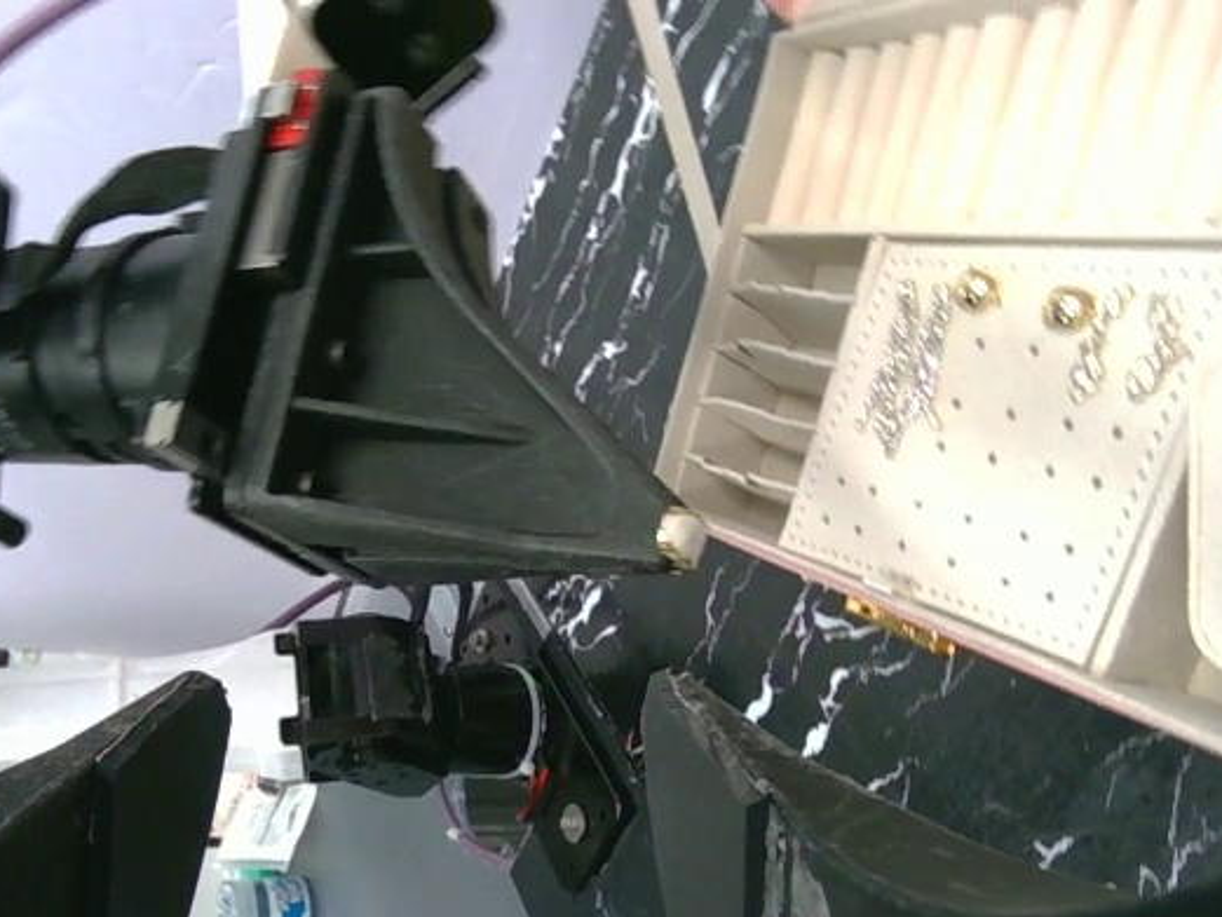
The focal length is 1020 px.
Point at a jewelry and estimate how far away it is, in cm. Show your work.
Position in the image: (1089, 369)
Edge pixels: (1077, 403), (1115, 289)
Size in pixels = sqrt((1115 - 1077)^2 + (403 - 289)^2) = 120 px
Physical size ≈ 2.7 cm
Distance from the camera = focal length * physical size / size in pixels = 1020 * 2.7 / 120 = 22.9 cm
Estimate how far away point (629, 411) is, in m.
0.540
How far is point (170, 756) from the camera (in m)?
0.122
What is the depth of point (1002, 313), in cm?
26.3
